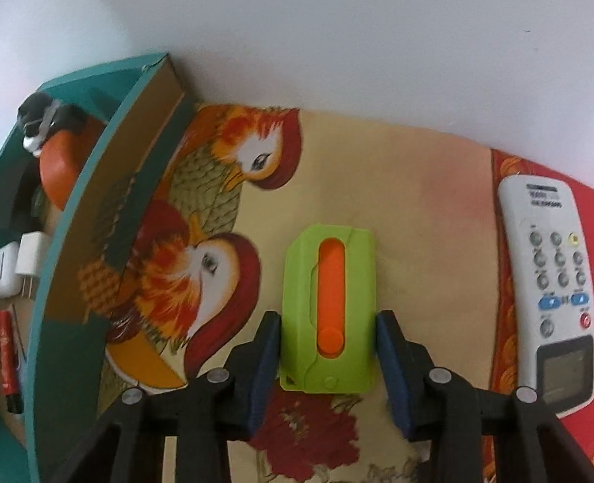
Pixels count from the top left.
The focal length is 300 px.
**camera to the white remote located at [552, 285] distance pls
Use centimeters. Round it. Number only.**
10

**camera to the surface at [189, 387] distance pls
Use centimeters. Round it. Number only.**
7

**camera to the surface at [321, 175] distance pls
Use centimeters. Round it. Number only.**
15

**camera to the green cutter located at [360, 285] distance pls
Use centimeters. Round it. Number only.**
11

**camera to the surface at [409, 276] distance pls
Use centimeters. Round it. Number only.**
13

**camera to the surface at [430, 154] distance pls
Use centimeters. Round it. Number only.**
15

